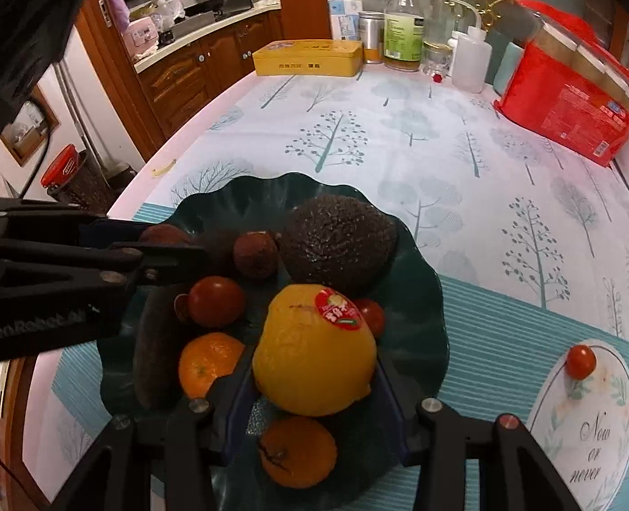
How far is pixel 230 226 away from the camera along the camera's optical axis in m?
0.211

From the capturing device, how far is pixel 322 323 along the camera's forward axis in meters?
0.094

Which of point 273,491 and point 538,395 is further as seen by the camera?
point 538,395

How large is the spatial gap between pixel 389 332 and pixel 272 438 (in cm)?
9.3

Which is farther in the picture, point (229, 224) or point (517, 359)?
point (229, 224)

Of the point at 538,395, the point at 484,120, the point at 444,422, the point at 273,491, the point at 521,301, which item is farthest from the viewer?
the point at 484,120

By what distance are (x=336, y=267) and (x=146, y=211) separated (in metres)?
0.227

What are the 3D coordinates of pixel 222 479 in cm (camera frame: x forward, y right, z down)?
(10.9, -5.2, 12.4)

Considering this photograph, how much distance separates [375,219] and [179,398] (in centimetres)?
16.9

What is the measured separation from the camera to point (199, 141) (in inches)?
12.22

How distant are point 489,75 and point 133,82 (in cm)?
109.6

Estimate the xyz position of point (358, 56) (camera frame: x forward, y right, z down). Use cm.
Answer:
(38.6, 7.7, -35.3)

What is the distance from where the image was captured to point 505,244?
0.651ft

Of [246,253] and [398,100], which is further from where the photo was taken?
[398,100]

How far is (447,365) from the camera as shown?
5.08 inches

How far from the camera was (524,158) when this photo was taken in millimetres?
265

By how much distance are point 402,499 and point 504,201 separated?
0.271 m

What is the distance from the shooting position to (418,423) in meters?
0.068

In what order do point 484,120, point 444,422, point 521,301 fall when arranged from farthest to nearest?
point 484,120, point 521,301, point 444,422

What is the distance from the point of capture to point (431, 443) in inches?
2.28

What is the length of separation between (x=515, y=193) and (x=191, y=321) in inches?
12.64

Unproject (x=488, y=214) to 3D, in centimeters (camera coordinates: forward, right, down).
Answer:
(21.7, 16.1, -4.2)

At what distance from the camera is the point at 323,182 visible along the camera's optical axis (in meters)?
0.246
